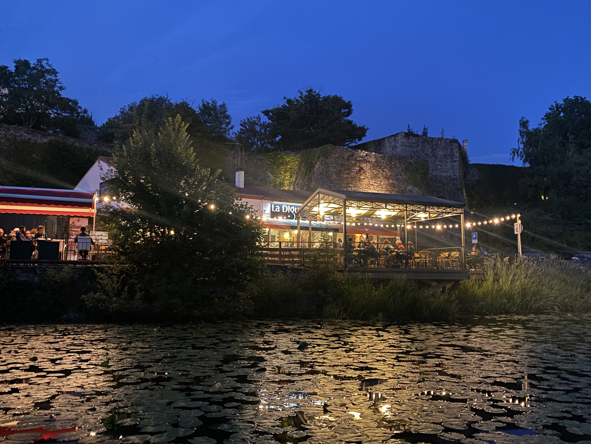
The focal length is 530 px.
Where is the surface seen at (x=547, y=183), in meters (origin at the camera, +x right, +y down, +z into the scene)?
(17.21, -2.61, 36.63)

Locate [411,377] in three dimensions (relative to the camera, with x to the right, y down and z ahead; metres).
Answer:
(1.16, 1.55, 5.36)

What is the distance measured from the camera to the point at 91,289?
12.1 metres

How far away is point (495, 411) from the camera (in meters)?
4.07

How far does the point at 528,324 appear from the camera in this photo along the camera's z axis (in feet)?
37.7

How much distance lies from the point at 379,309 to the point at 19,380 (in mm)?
8676

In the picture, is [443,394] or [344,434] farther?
[443,394]

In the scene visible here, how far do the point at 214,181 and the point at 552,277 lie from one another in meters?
10.4

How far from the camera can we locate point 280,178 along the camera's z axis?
106 feet

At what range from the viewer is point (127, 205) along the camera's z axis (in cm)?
1820

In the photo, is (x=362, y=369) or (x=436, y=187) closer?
(x=362, y=369)

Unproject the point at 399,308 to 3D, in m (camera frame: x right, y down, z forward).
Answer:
(2.37, 1.97, 12.29)

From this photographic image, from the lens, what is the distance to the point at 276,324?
1073 cm

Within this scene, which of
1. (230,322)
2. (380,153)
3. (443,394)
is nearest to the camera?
(443,394)

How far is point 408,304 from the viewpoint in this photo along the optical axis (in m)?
12.5

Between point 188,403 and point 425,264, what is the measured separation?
38.9 ft

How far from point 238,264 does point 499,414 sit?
8132 millimetres

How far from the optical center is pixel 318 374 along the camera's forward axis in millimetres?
5481

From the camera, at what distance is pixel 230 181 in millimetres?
31493

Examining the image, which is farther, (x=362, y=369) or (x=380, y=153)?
(x=380, y=153)

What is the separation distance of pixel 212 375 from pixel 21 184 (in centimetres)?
2579

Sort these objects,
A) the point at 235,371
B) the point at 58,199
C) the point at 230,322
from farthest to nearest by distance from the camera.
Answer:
the point at 58,199 → the point at 230,322 → the point at 235,371

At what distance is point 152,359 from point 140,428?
288cm
